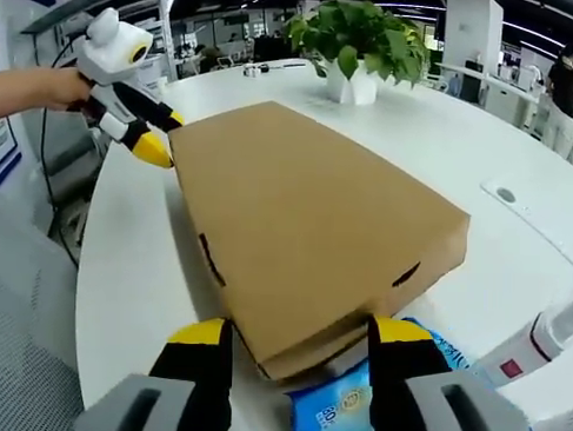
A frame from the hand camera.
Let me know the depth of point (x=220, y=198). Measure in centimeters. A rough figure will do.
16
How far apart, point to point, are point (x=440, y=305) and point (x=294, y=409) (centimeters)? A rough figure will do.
16
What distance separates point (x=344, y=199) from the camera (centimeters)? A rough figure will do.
15
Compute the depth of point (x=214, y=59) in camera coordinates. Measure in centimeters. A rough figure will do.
437
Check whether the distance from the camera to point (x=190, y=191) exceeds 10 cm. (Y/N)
Y
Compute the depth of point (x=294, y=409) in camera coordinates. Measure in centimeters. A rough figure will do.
10
